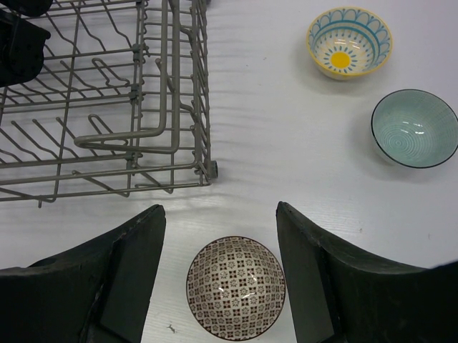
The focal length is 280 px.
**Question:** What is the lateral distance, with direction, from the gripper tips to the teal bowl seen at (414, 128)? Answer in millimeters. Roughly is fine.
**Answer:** right by 270 mm

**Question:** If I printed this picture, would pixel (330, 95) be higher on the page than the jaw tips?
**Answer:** yes

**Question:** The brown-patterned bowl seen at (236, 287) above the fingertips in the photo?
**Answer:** no

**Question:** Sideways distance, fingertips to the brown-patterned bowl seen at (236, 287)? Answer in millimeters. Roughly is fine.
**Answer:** right by 13 mm

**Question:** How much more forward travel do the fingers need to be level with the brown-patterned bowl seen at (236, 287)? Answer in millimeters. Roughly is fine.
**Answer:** 41 mm

